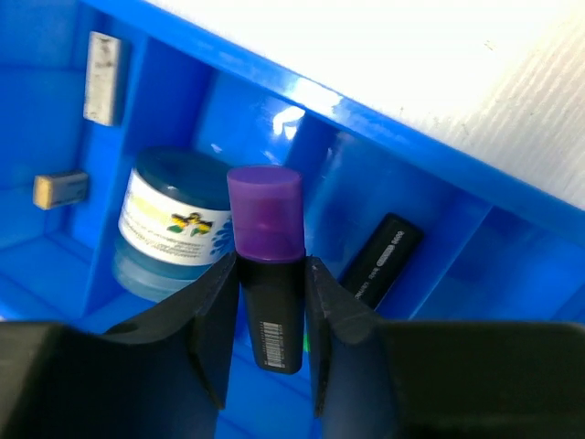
1. Estimate the true distance between pixel column 352, row 140 and pixel column 413, row 55. Report lengths in meters. A rough figure will do.
~0.05 meters.
2. the camera and pixel column 295, row 279 less than 0.1 meters apart?
Nope.
3. Quick one: depth of pixel column 170, row 273? Report lengths in meters. A rough figure will do.
~0.19 meters.
